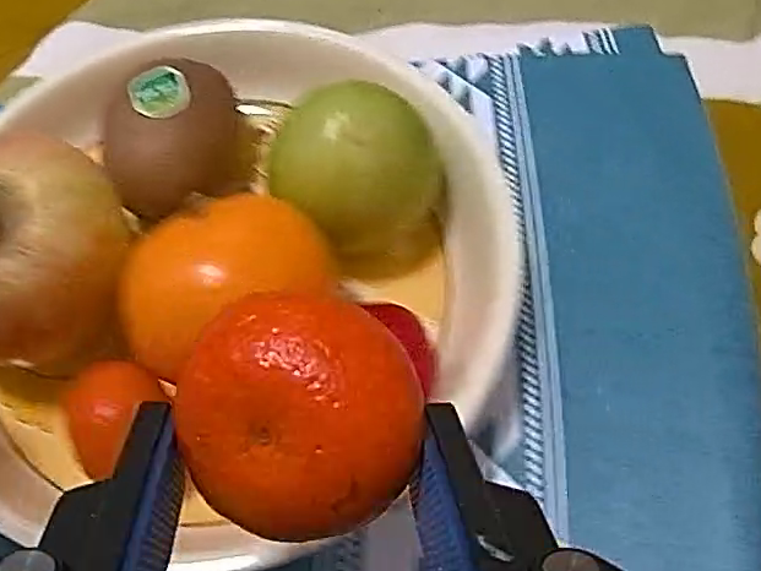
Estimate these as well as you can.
Question: Sorting objects by depth in ascending order, with depth measured from the camera, which comes last, the orange near column 299, row 409 or the green apple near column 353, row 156?
Answer: the green apple

Question: Scanning this photo from top to bottom, which do you reach first, the orange near column 299, row 409 or the green apple?
Answer: the green apple

Question: Would the green apple need a longer hook than the orange near column 299, row 409 to pull it in to the camera?
Answer: yes

